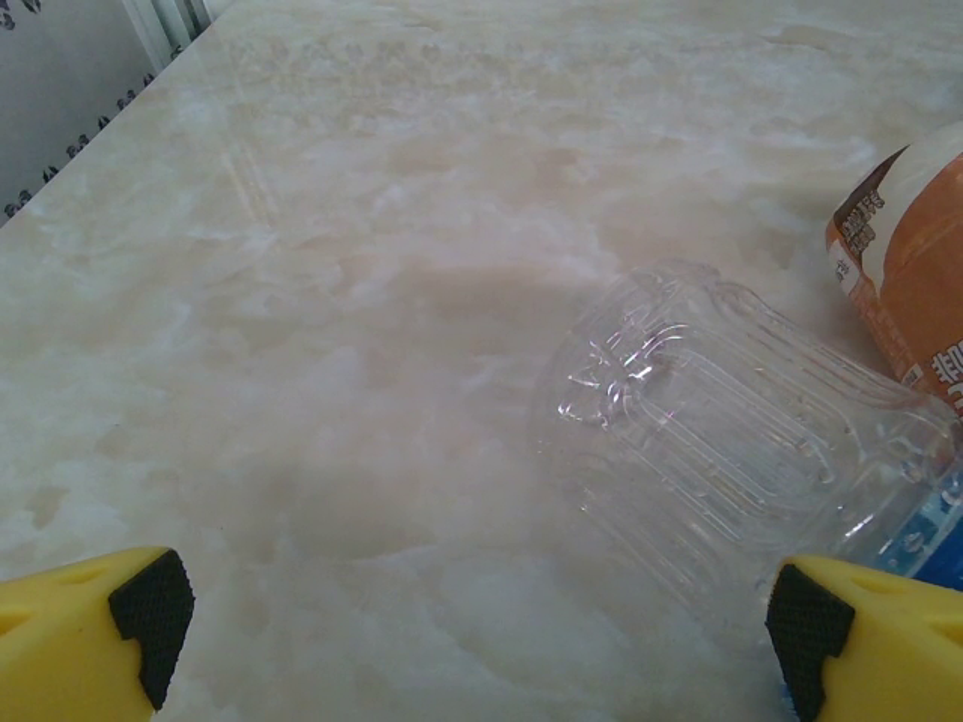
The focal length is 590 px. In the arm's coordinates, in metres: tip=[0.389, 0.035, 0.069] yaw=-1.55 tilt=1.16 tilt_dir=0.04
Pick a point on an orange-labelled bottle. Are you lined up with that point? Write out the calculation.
Orange-labelled bottle: at (911, 256)
Spot straight below the gripper: (484, 671)
Offset right in the image: about 0.110 m
Offset up in the image: about 0.085 m
Image right, in the arm's axes = (cos(yaw), sin(yaw)) = (cos(-1.55), sin(-1.55)) = (0.021, -1.000)
Image up, in the arm's axes = (-sin(yaw), cos(yaw)) = (1.000, 0.021)
Move = offset right * image right + offset up * image up = 0.110 * (0.021, -1.000) + 0.085 * (1.000, 0.021) = (0.087, -0.108) m
New position = tip + move = (0.389, 0.035) + (0.087, -0.108) = (0.476, -0.073) m
Length of the move = sqrt(0.087^2 + (-0.108)^2) = 0.139 m
Lined up (within 0.02 m)? 0.139 >= 0.02, so no
